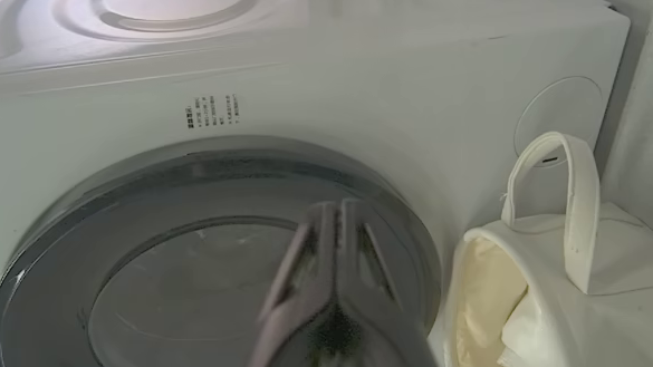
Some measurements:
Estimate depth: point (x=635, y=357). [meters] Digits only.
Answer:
0.480
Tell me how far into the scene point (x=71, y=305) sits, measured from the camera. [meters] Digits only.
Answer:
0.562
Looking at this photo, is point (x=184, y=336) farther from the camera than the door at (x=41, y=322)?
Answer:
Yes.
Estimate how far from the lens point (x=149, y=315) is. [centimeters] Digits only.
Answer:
63.4
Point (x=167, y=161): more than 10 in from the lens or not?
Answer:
Yes.
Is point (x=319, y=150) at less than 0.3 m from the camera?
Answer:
No.
